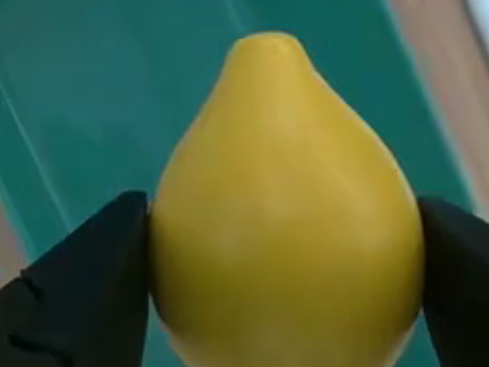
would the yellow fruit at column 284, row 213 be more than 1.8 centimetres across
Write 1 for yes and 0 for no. 1
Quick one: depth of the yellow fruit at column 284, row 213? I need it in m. 0.093 metres.
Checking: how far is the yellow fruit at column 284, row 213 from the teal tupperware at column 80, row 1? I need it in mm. 127 millimetres.
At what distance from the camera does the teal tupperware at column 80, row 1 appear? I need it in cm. 19.8 centimetres.
